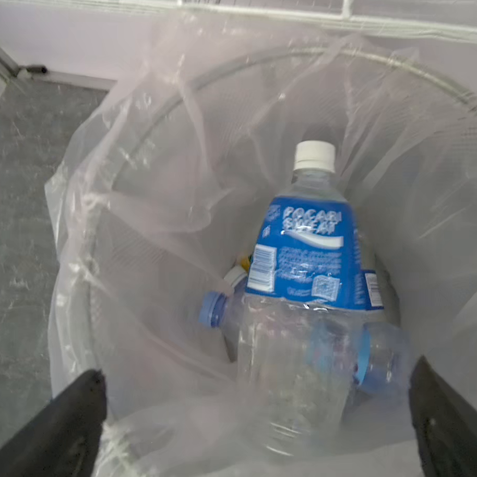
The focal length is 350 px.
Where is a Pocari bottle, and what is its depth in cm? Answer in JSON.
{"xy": [306, 294], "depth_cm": 22.8}
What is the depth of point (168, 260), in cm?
26.7
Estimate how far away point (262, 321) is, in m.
0.232
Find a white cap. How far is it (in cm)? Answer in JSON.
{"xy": [316, 152], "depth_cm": 26.6}
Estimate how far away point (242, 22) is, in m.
0.219
